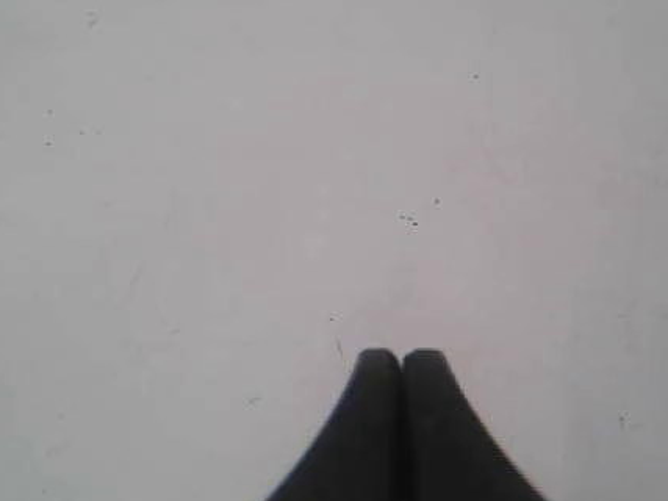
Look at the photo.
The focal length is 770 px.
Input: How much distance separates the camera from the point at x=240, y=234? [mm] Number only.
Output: 335
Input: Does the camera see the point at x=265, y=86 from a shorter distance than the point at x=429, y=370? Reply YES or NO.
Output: NO.
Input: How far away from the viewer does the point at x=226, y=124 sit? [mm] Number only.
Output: 390
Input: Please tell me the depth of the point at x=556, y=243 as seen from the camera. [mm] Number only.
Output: 309
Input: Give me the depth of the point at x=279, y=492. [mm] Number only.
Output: 80
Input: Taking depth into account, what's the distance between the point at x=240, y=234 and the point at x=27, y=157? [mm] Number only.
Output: 128
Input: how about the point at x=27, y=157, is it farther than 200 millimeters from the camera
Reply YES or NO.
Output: YES.
